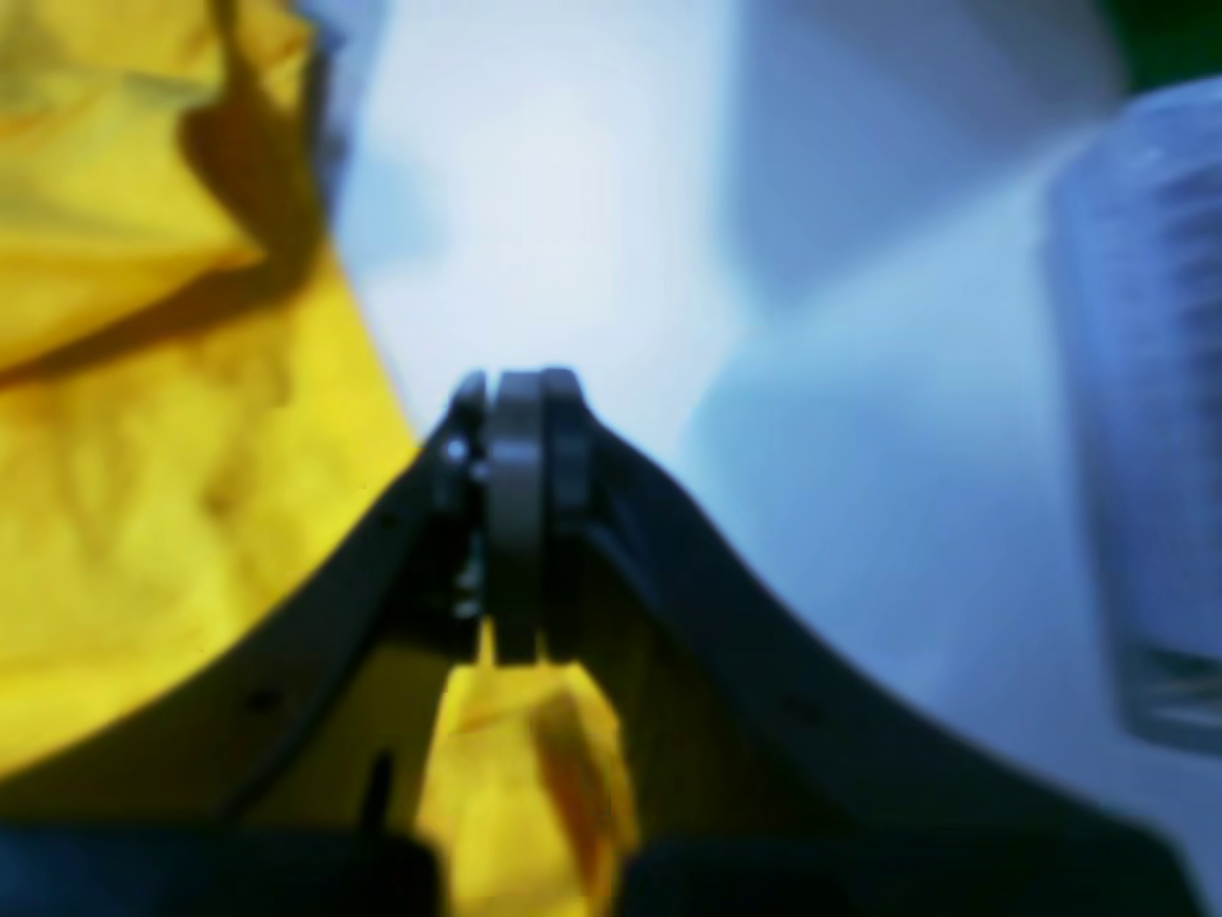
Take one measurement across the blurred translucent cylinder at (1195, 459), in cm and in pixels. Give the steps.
Physical span ≈ 16.6 cm
Endpoints: (1195, 80), (1195, 750)
Apparent span = 750 - 80 = 670 px
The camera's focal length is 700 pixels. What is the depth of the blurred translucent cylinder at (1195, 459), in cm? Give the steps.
Distance = focal length * physical span / apparent span = 700 * 16.6 / 670 = 17.3 cm
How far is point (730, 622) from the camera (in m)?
0.067
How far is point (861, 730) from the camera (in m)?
0.055
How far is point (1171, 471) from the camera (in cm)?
16.4
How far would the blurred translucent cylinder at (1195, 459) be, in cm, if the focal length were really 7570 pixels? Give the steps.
Distance = focal length * physical span / apparent span = 7570 * 16.6 / 670 = 187.6 cm
